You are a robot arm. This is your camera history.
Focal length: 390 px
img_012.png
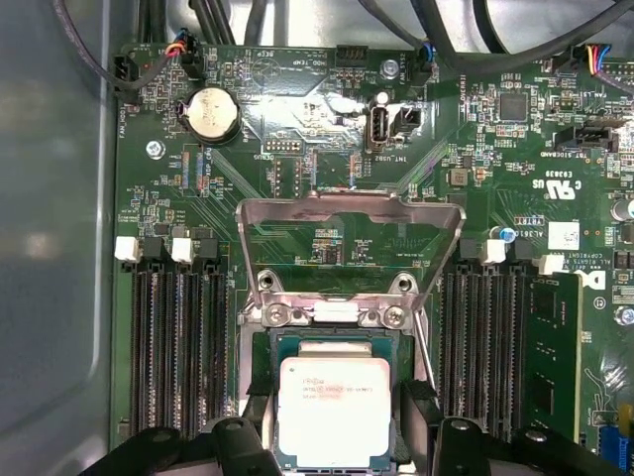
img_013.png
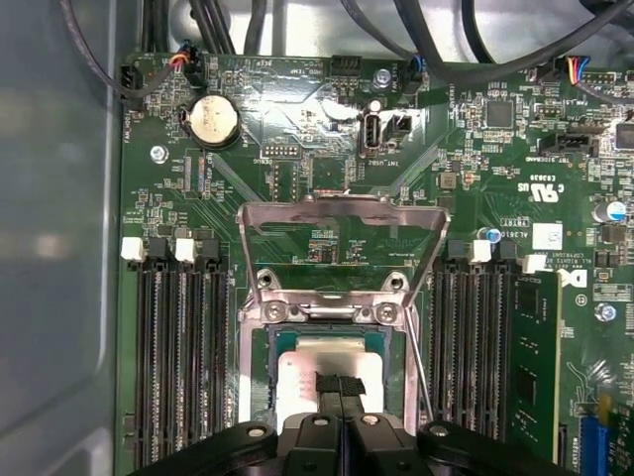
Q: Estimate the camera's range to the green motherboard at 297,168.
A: 170 mm
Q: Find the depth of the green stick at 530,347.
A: 152 mm
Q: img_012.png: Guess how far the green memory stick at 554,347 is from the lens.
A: 139 mm
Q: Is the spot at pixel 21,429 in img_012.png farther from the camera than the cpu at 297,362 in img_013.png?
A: no
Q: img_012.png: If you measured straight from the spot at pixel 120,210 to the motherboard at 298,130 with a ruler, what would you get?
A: 80 mm
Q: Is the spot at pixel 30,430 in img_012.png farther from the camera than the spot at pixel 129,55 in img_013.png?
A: no
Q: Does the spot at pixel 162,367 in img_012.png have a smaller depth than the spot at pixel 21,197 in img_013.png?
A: no
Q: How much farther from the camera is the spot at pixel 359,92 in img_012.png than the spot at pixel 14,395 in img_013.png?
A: 49 mm
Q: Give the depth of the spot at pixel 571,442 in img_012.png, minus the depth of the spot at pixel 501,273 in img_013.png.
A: -61 mm
